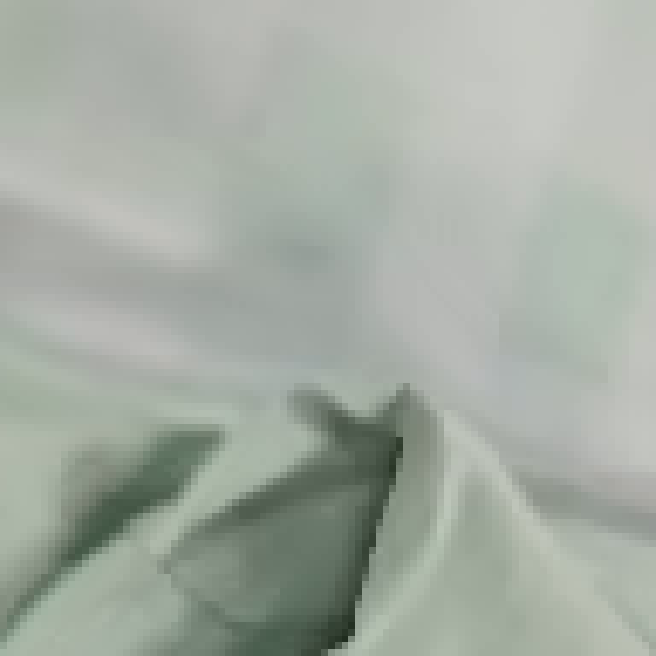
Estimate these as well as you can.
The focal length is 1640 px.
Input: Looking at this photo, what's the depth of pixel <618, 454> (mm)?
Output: 378 mm
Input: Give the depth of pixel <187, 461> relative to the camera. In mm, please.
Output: 304 mm
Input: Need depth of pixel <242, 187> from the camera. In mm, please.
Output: 300 mm
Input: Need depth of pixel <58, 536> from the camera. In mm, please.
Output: 290 mm
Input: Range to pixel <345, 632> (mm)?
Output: 335 mm
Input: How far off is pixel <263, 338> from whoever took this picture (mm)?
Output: 309 mm
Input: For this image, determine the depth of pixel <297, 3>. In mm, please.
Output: 300 mm
